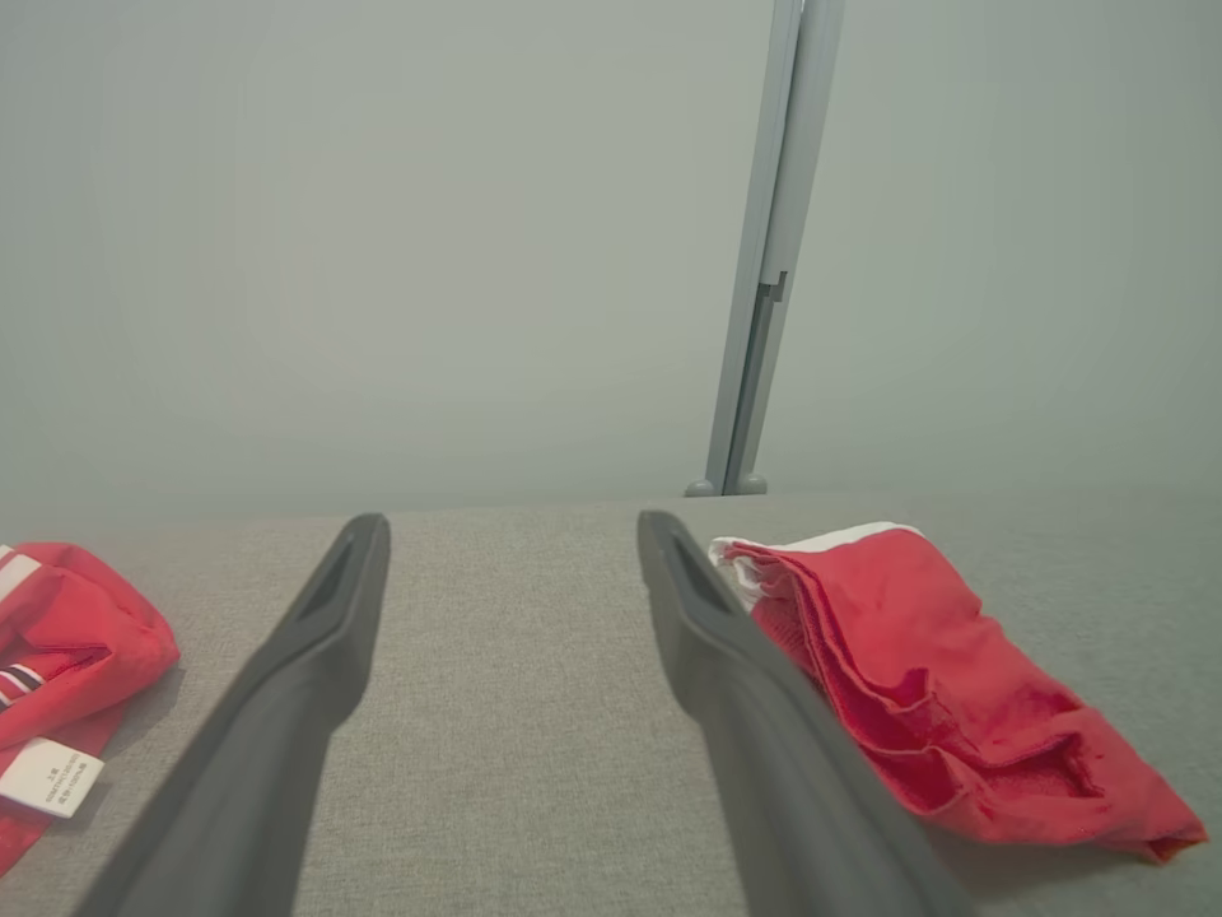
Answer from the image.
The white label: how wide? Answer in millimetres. about 31mm
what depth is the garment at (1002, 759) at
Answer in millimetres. about 215mm
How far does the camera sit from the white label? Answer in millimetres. about 241mm
